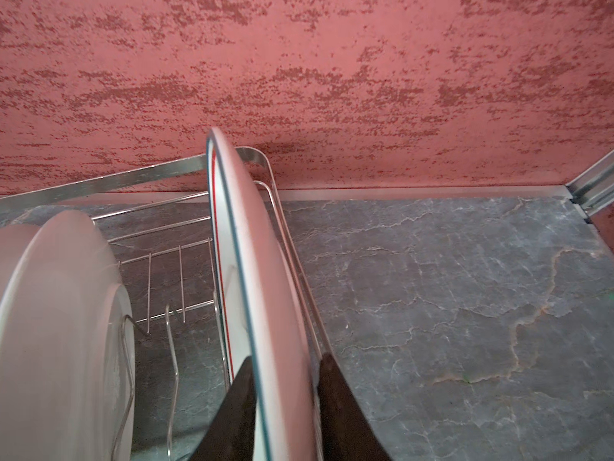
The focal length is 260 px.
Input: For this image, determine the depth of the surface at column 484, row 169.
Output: Roughly 0.353m
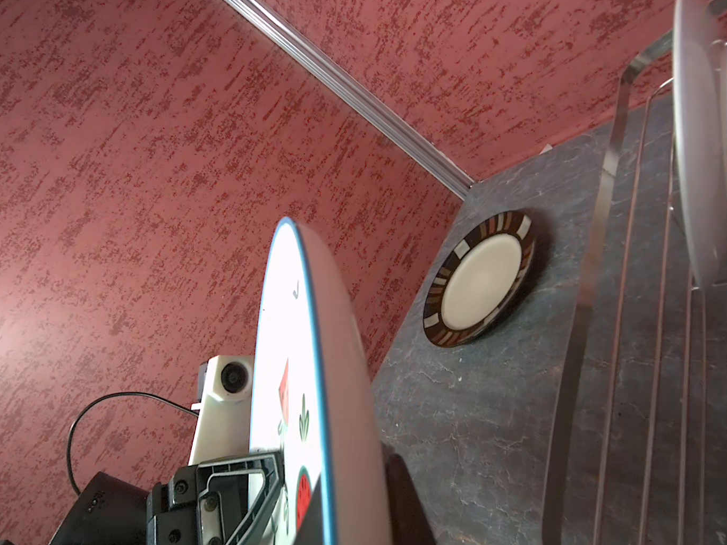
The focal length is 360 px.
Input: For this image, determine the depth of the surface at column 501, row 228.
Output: Roughly 0.565m
